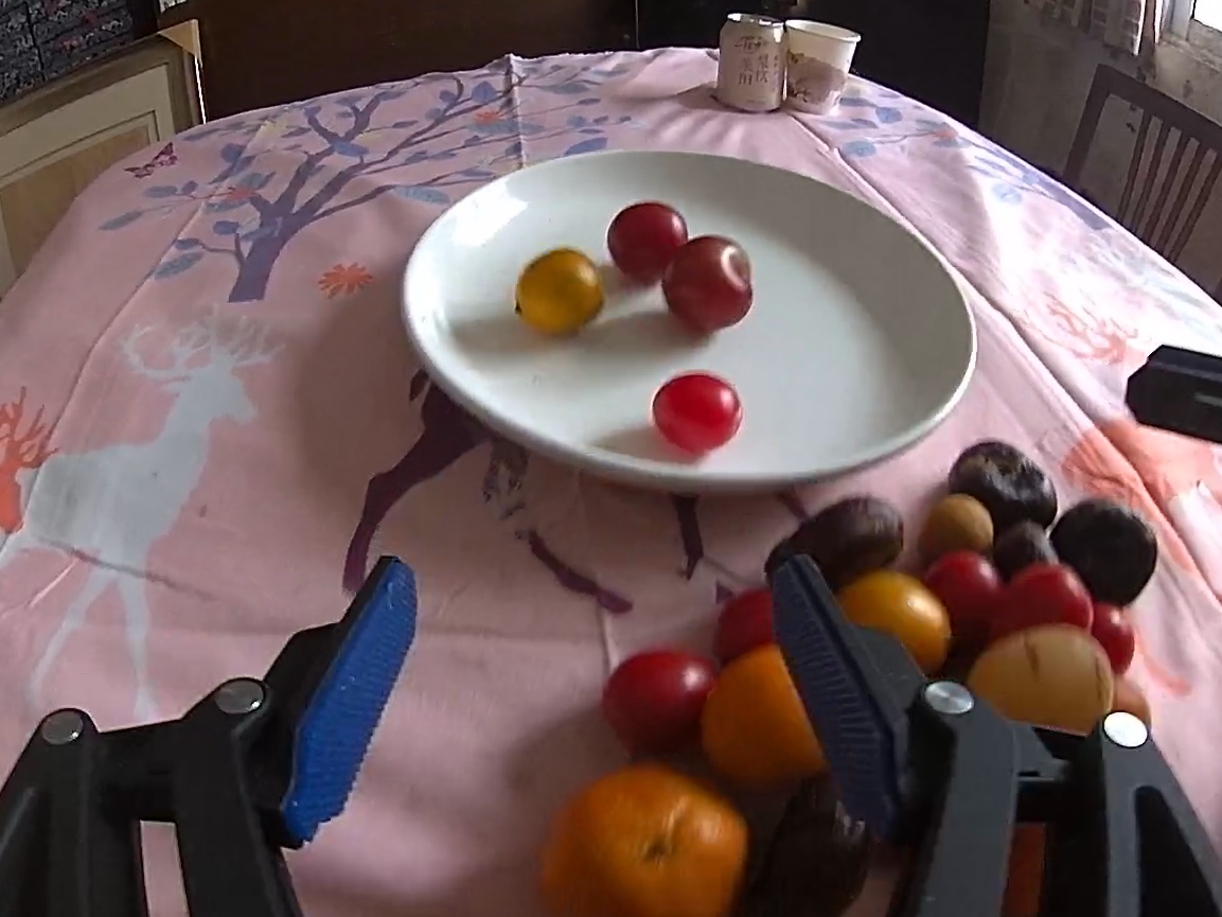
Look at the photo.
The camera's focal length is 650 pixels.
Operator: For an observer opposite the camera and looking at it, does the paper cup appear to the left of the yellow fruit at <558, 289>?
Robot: Yes
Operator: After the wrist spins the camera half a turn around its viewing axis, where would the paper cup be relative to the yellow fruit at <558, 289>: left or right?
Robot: Left
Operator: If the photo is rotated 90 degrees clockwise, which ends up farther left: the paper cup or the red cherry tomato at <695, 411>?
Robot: The red cherry tomato
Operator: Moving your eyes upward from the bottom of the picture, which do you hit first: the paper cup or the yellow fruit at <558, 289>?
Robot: The yellow fruit
